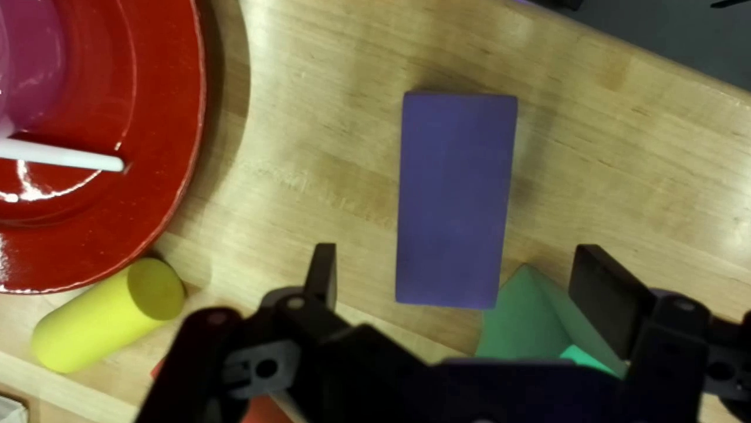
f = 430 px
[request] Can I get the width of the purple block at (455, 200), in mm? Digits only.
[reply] 37
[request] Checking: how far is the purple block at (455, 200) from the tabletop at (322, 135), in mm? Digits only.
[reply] 100
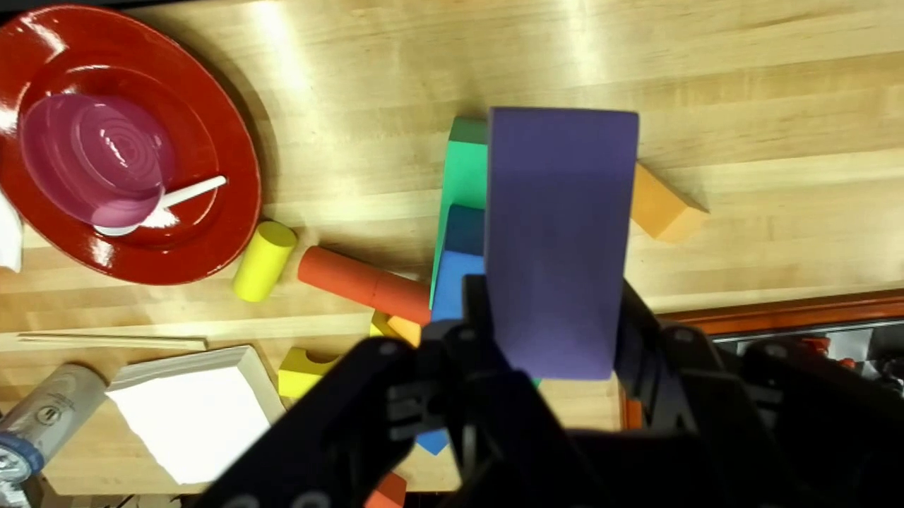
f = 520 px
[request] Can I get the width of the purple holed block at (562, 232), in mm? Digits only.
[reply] 38
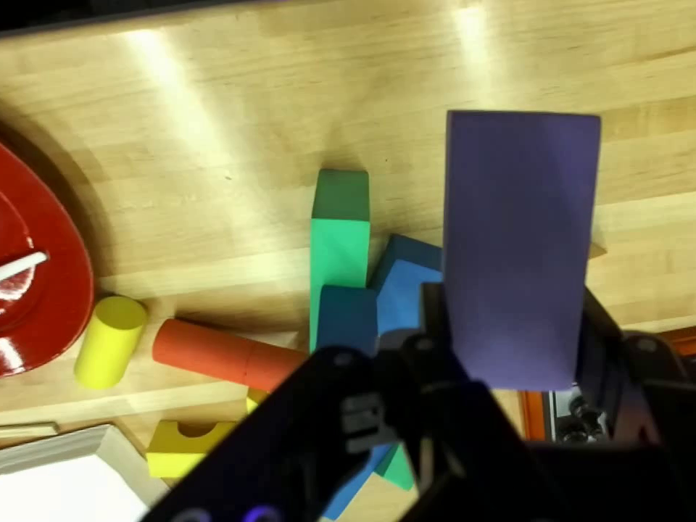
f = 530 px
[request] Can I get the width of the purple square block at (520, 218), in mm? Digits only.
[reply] 37
